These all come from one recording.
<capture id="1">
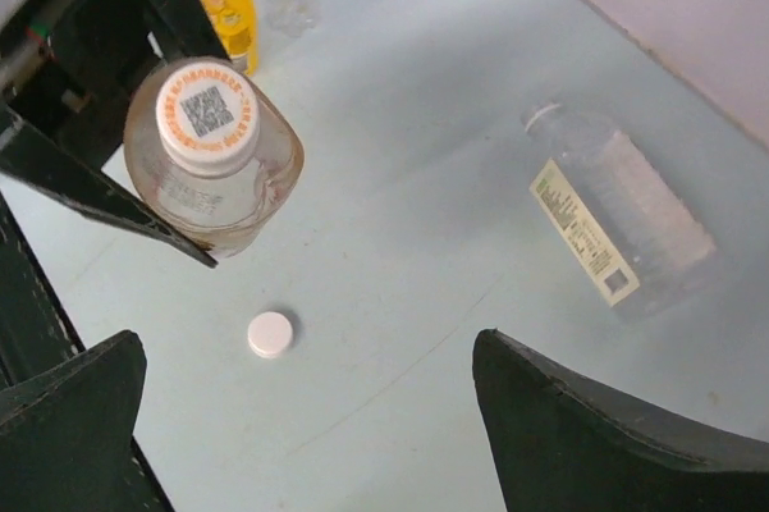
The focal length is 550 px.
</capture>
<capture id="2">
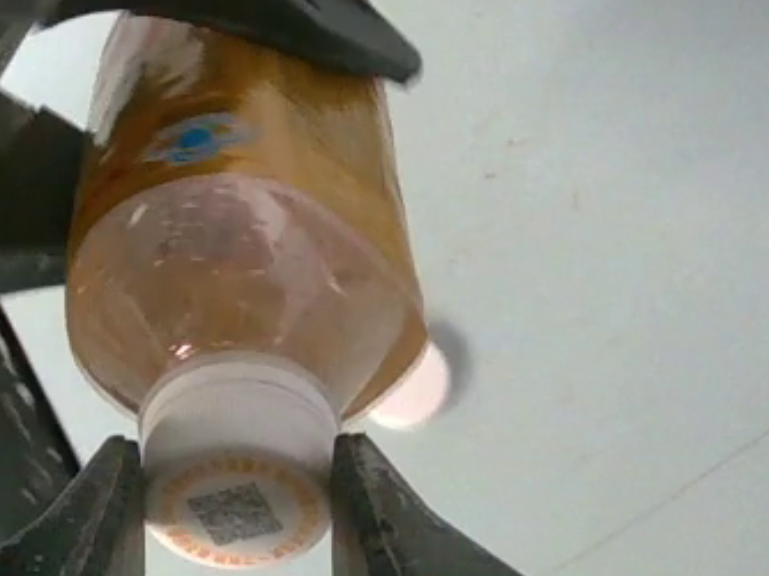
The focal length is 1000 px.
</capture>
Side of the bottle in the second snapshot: left.
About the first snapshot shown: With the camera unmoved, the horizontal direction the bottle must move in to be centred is right.
